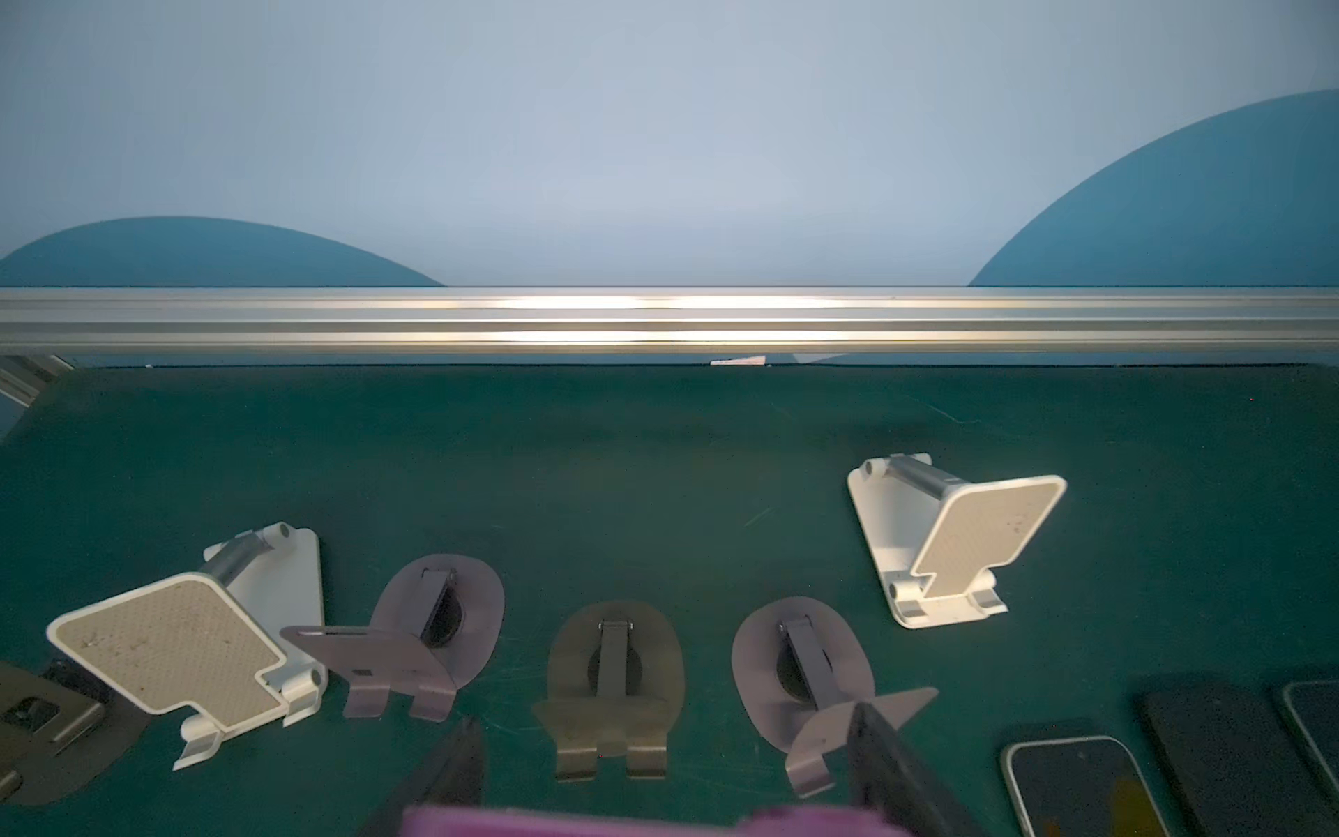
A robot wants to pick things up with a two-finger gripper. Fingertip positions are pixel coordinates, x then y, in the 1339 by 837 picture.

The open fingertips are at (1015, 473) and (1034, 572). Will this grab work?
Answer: Yes

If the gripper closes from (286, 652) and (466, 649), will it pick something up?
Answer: Yes

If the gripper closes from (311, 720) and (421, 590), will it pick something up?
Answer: Yes

